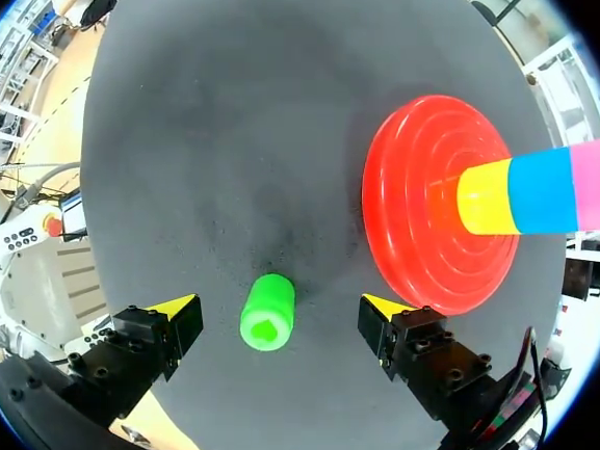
> Is the spot at 187,339 set back farther from the camera than the spot at 125,287? Reply YES or NO.
NO.
> Quick one: depth of the spot at 321,259 (mm)? Just the number.
136
> Tell me which of the spot at 418,86 and the green cylinder located at 267,312 is more distant from the lens.
spot at 418,86
> Need depth of the spot at 241,245 from the camera. Use mm. Just the number.
134
> Camera distance of the spot at 234,49 (mm)? Just the number.
132
> For the log: distance between the spot at 418,86 and the green cylinder located at 267,312 (mm)? Just the number.
194
